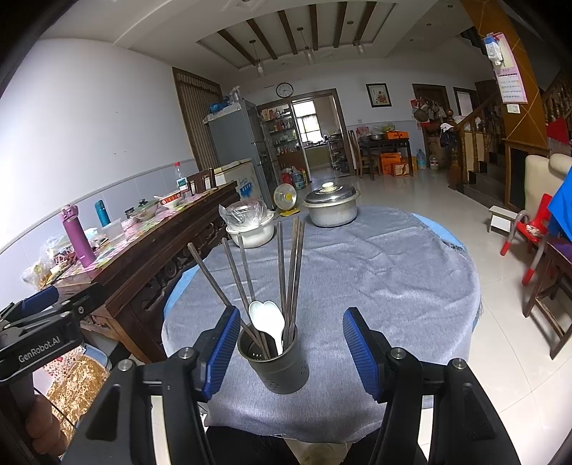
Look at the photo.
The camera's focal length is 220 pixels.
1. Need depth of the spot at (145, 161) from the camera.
Approximately 5.3 feet.
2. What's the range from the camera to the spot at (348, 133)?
Roughly 13.5 feet from the viewpoint.
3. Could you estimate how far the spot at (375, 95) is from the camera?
I'd say 11.7 feet.
